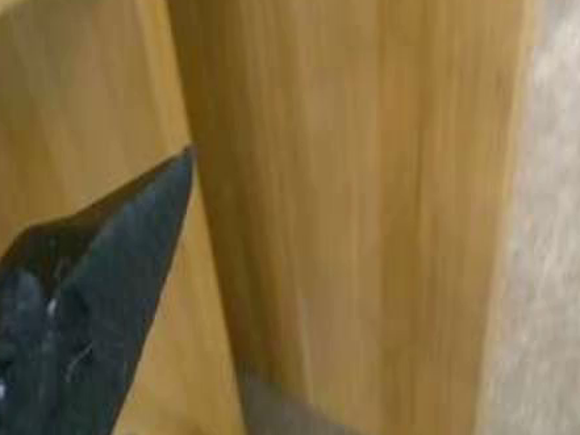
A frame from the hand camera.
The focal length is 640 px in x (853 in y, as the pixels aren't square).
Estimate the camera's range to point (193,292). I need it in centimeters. ~42.6 cm
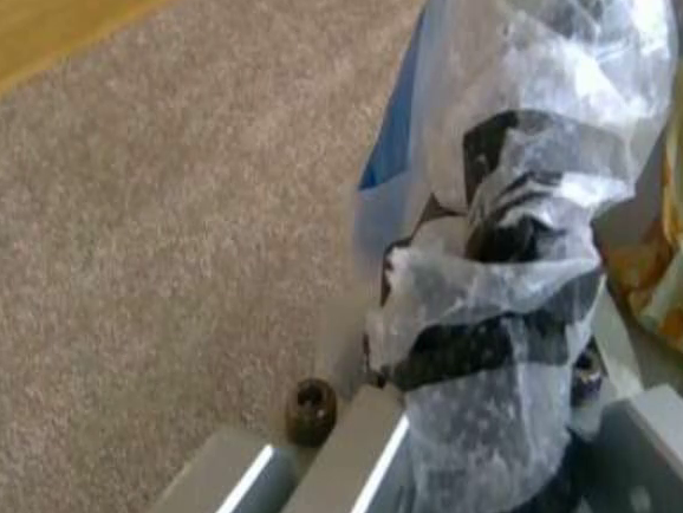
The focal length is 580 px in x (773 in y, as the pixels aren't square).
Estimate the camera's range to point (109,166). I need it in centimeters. ~41.0 cm
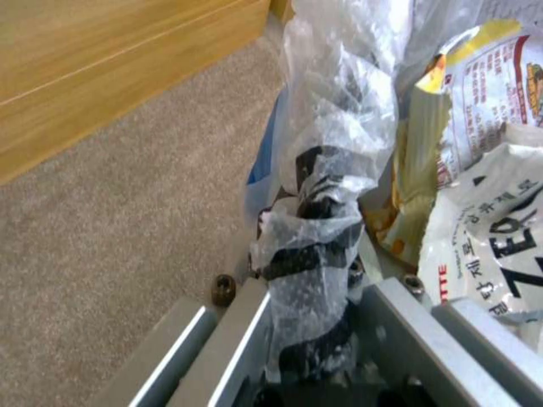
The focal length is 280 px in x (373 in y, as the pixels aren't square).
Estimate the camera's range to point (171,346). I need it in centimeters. ~7.5 cm
